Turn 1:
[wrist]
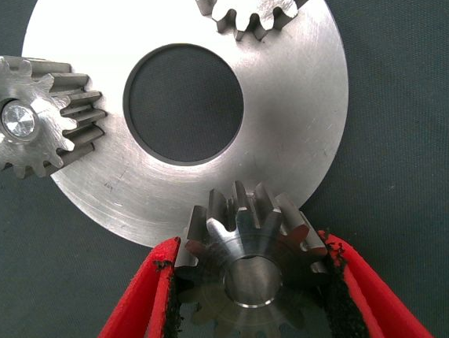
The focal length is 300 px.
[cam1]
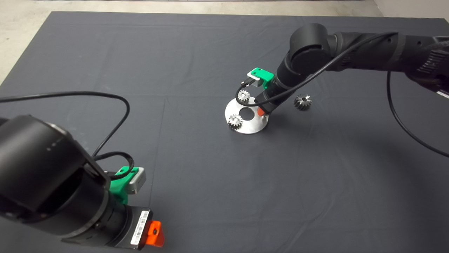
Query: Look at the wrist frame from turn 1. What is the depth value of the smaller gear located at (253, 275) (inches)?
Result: 3.2
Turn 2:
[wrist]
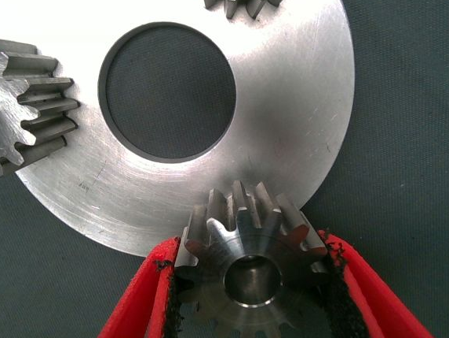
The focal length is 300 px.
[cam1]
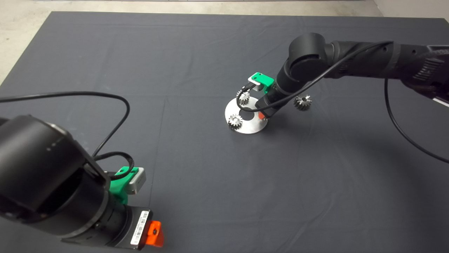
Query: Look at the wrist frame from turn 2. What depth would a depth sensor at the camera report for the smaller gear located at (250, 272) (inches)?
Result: 3.3
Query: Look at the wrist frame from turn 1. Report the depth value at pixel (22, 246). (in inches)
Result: 6.1
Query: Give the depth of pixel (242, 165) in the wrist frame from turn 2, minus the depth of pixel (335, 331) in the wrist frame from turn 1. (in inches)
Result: 1.7
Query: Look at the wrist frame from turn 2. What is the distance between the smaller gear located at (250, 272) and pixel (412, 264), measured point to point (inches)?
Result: 4.0
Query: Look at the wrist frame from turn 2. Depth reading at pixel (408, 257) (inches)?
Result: 5.6
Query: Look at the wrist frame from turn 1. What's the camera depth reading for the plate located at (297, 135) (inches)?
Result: 5.2
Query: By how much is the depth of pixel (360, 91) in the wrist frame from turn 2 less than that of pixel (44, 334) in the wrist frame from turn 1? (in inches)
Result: 1.9
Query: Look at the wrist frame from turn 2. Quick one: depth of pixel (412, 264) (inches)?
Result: 5.6
